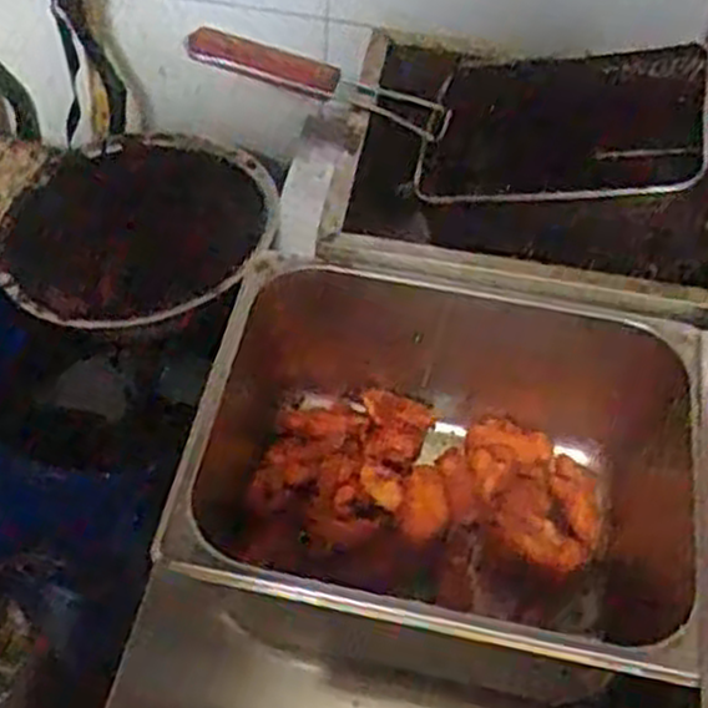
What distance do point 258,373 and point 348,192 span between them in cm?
25.6

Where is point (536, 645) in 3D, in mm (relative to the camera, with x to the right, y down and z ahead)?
(102, 163, 558)

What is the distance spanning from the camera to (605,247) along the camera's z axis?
0.83 metres

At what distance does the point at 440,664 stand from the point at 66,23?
77.0 centimetres

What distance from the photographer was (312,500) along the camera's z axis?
2.433 feet

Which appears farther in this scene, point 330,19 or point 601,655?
point 330,19

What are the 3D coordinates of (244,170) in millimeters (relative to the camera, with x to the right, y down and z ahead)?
(-113, -191, 1017)

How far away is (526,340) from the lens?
719mm

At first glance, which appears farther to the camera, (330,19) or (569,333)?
(330,19)

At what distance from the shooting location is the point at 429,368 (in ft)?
2.51

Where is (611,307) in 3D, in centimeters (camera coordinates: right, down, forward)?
(17.8, -3.2, 69.4)

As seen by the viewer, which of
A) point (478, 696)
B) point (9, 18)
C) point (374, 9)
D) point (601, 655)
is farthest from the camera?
point (9, 18)

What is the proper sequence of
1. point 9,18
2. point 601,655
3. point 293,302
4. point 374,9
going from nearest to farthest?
point 601,655, point 293,302, point 374,9, point 9,18

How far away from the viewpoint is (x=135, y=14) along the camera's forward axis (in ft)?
3.29

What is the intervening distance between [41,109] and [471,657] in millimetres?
805

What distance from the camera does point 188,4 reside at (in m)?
0.97

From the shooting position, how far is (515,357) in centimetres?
72.9

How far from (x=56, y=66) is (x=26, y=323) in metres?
0.33

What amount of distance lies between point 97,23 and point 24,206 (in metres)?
0.21

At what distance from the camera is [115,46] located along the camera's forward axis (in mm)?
1044

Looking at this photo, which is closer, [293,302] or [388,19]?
[293,302]

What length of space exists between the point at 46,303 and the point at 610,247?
520 mm

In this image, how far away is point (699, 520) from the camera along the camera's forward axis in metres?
0.69
